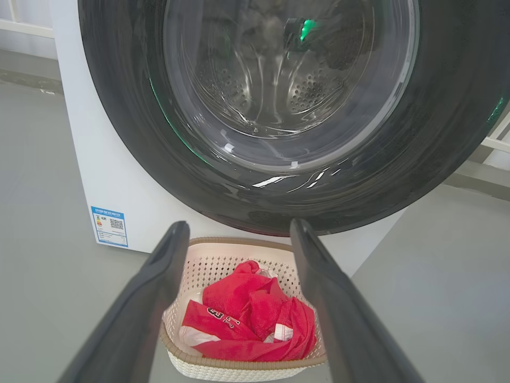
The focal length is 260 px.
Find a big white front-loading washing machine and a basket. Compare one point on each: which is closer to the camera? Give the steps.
Big white front-loading washing machine: at (266, 110), depth ≈ 40.9 cm
Basket: at (217, 254), depth ≈ 50.6 cm
Compare the depths: 40.9 < 50.6
Closer: big white front-loading washing machine
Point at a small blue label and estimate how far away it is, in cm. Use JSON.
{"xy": [108, 219], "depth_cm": 52.1}
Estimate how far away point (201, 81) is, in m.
0.38
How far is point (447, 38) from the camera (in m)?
0.27
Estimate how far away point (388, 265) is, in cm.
70.8
